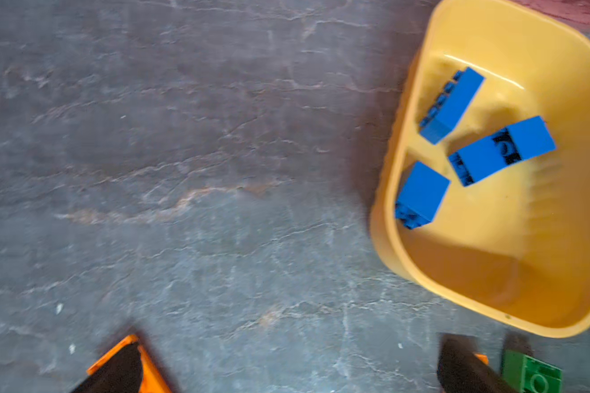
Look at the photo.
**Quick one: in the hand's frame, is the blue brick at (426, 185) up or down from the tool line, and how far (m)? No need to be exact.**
Down by 0.02m.

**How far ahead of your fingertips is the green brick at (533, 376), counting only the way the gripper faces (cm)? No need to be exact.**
8cm.

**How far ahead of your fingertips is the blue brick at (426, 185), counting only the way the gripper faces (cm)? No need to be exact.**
15cm.

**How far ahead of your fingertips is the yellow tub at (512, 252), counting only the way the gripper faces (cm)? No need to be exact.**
15cm.

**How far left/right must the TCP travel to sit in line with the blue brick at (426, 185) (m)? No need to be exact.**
Right by 0.11m.

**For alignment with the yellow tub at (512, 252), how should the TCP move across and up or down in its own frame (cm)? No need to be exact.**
Right by 20cm, down by 8cm.

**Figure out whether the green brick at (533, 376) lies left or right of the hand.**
Right.

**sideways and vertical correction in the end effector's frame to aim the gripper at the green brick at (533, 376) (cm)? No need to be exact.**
Right by 19cm, down by 14cm.

